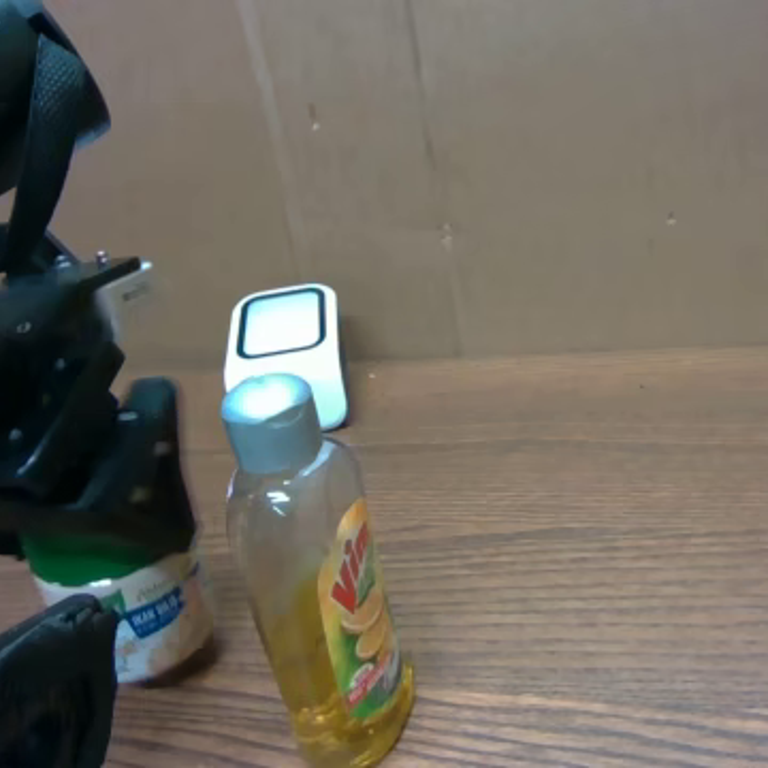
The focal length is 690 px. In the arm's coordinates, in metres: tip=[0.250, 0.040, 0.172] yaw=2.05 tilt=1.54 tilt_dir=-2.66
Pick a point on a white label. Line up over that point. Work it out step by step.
White label: pixel (156, 598)
Going straight down, the gripper lands: below the picture
Gap right in the picture ≈ -0.160 m
Gap up in the picture ≈ 0.161 m
Picture right, in the arm's axes = (cos(yaw), sin(yaw)) = (cos(2.05), sin(2.05)) = (-0.461, 0.887)
Picture up, in the arm's axes = (-sin(yaw), cos(yaw)) = (-0.887, -0.461)
Move = gap right × picture right + gap up × picture up = -0.160 × (-0.461, 0.887) + 0.161 × (-0.887, -0.461) = (-0.069, -0.216) m
Goal = tip + move = (0.250, 0.040) + (-0.069, -0.216) = (0.181, -0.176) m
Length of the move = √((-0.069)² + (-0.216)²) = 0.227 m
Already lined up (within 0.02 m)? 0.227 ≥ 0.02, so no
